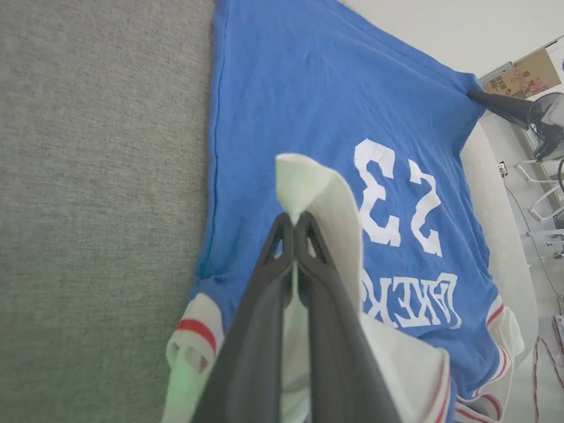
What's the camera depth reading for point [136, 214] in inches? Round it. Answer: 5
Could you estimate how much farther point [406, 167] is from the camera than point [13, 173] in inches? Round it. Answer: 6
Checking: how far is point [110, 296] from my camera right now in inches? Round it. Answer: 4
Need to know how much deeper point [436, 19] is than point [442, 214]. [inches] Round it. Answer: 32
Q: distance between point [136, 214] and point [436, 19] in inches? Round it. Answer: 56
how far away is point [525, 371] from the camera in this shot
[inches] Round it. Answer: 55
